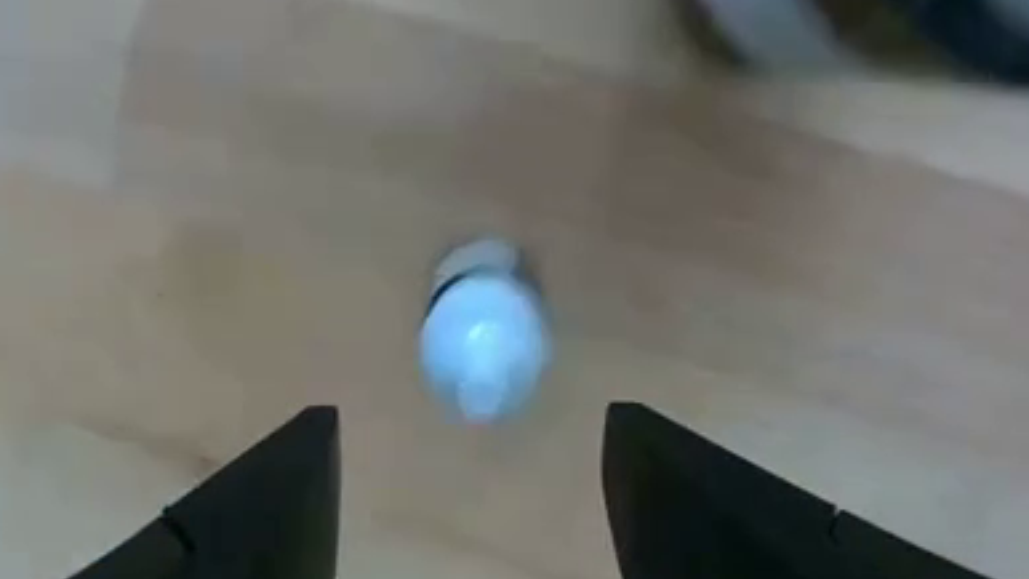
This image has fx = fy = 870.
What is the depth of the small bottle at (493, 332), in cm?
11.8
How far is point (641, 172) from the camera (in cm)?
14.6
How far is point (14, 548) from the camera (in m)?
0.182
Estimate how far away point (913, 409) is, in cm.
15.1
